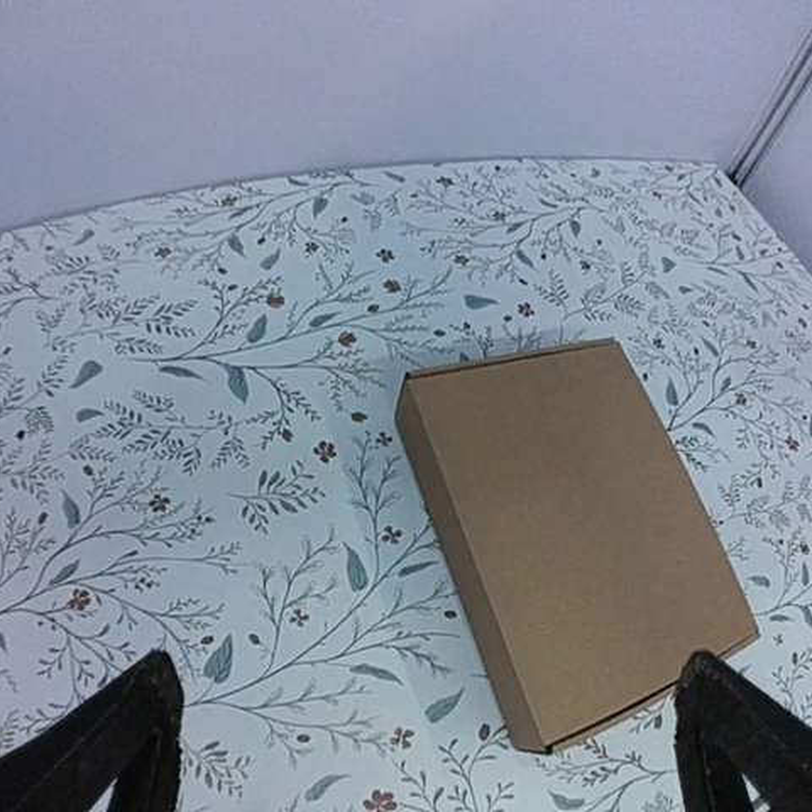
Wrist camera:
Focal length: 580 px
### Distance the end effector must still advance to draw even with the box at 592,574?
20.3 centimetres

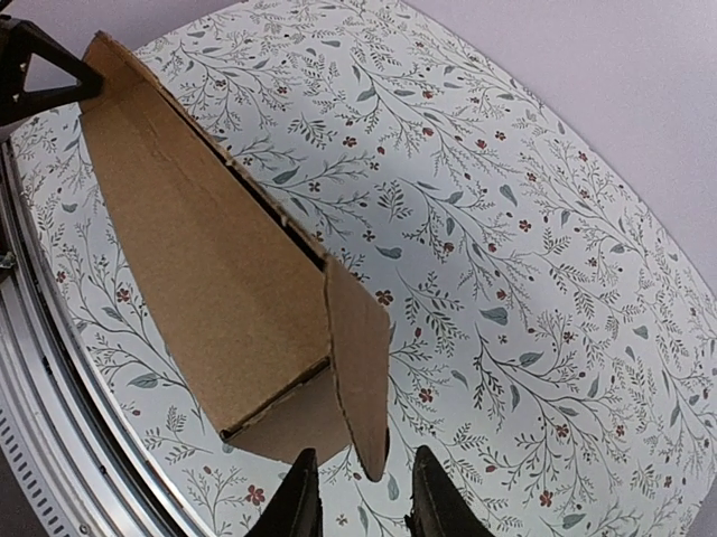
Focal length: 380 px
### Distance the end effector must still advance to draw even with the cardboard at 275,335?
4.8 centimetres

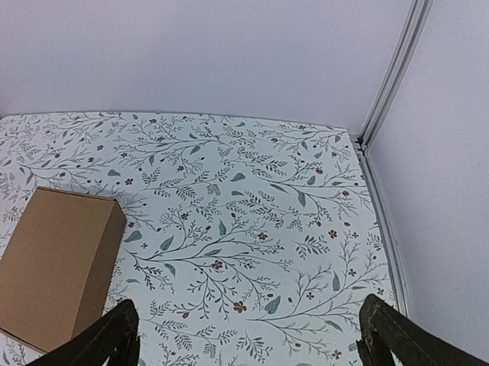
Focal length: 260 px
### Distance the end effector must still advance to draw even with the cardboard at 58,261?
16.3 centimetres

